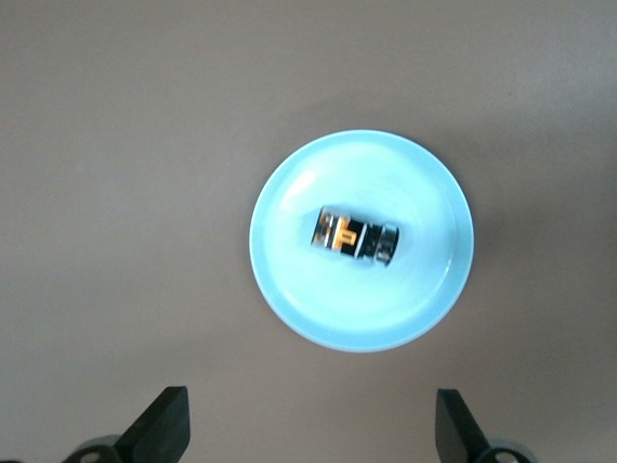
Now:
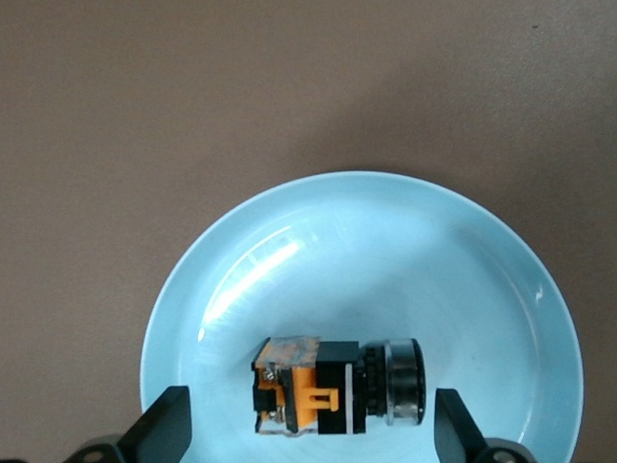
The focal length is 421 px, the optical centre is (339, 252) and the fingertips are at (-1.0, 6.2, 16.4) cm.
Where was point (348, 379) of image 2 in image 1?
[363, 231]
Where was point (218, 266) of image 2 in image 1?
[302, 166]
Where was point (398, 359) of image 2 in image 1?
[387, 233]
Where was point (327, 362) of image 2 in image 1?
[355, 221]
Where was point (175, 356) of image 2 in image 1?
[273, 204]
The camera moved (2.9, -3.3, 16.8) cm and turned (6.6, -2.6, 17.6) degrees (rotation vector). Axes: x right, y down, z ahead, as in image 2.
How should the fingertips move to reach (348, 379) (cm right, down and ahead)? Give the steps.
In image 1: (363, 231)
Lens distortion: small
Corrected for the turn = (363, 231) rotated by (-6.6, 2.6, -17.6) degrees = (382, 270)
Parallax in y = 270 − 379 = -109 px
Pixels from centre = 270 − 252 = 18 px
Depth = (focal length × move down − pixels from centre × move ahead) / parallax = (421 × (-3.3) − 18 × 16.8) / (-109) = (-1389.3 − 302.4) / (-109) = -1691.7 / (-109) = 15.5 cm
Right of the camera = (x − centre x) × depth / focal length = (348 − 339) × 15.5 / 421 = 0.3 cm
Down from the camera = (y − centre y) × depth / focal length = (379 − 252) × 15.5 / 421 = 4.7 cm
From the fingertips = (right, down, depth) − fingertips = (0.3, 4.7, 15.5) − (-1.0, 6.2, 16.4) = (1.3, -1.5, -0.9) cm
Is that point where the fingertips would close? maybe
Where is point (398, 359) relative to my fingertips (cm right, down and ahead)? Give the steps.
In image 1: (387, 233)
Lens distortion: small
Corrected for the turn = (387, 233) rotated by (-6.6, 2.6, -17.6) degrees = (406, 264)
Parallax in y = 264 − 359 = -95 px
Pixels from centre = 264 − 252 = 12 px
Depth = (focal length × move down − pixels from centre × move ahead) / parallax = (421 × (-3.3) − 12 × 16.8) / (-95) = (-1389.3 − 201.6) / (-95) = -1590.9 / (-95) = 16.7 cm
Right of the camera = (x − centre x) × depth / focal length = (398 − 339) × 16.7 / 421 = 2.3 cm
Down from the camera = (y − centre y) × depth / focal length = (359 − 252) × 16.7 / 421 = 4.2 cm
From the fingertips = (right, down, depth) − fingertips = (2.3, 4.2, 16.7) − (-1.0, 6.2, 16.4) = (3.3, -2.0, 0.3) cm
Is that point where the fingertips would close? no
